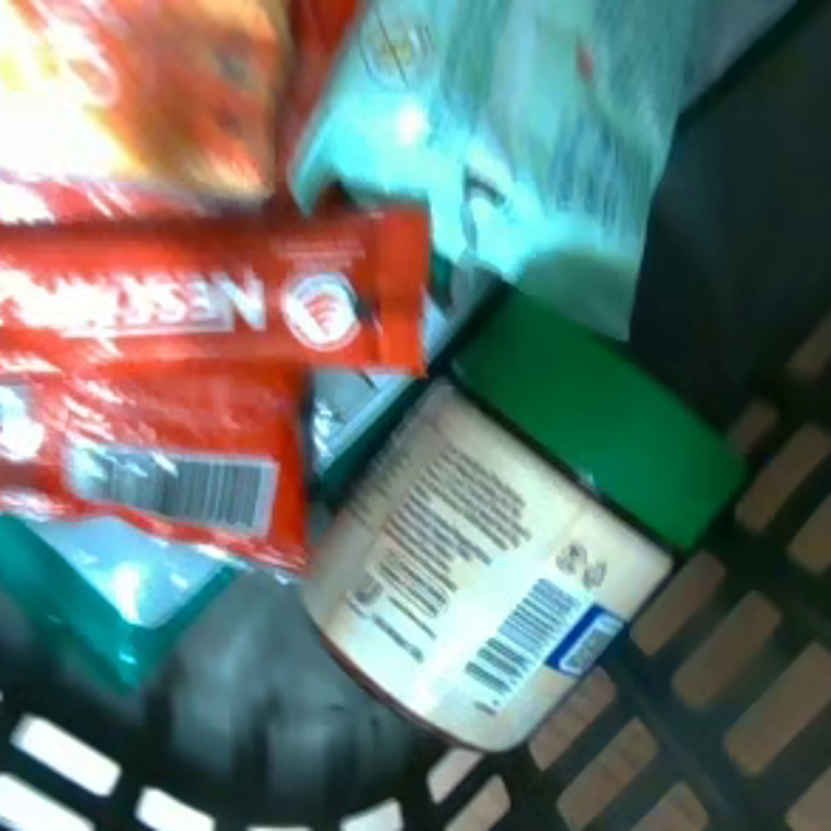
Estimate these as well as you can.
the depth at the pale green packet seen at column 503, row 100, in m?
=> 0.189 m.
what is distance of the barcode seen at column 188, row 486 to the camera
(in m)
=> 0.207 m.
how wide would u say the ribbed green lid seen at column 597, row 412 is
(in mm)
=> 25 mm.
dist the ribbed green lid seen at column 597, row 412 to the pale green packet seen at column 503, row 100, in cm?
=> 6.7 cm.
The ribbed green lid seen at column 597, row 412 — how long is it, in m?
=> 0.065 m.
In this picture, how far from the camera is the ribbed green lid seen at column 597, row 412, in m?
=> 0.188 m.
